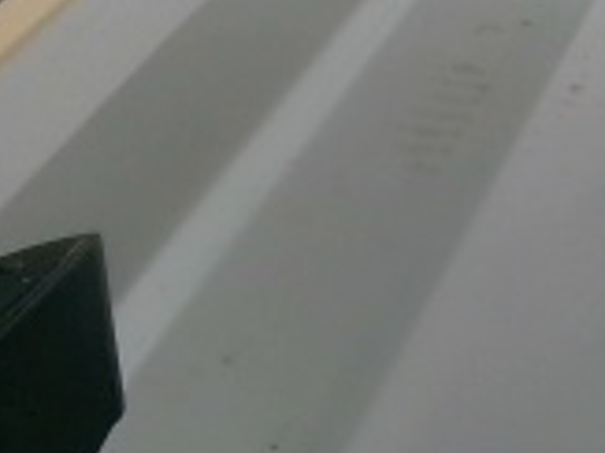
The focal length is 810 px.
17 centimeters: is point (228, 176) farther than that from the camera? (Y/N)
Y
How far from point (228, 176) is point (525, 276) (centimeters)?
~12.9 centimeters
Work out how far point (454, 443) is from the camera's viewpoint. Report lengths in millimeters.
~232 millimeters
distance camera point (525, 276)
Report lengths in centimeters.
~26.2 centimeters
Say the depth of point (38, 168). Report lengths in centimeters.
~36.4 centimeters
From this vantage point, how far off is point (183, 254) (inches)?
~12.1 inches
